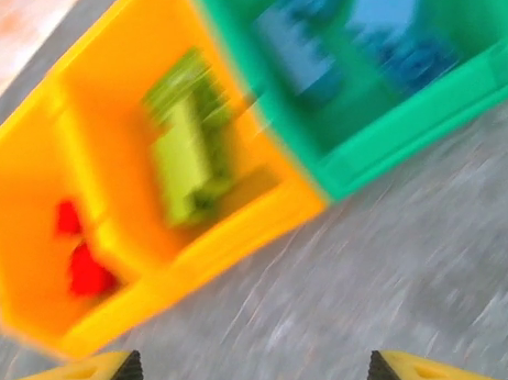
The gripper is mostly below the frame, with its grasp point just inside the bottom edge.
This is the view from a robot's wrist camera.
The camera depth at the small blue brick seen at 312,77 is 25.8 cm.
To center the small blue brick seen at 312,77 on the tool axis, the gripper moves 3.5 cm right and 3.0 cm up.
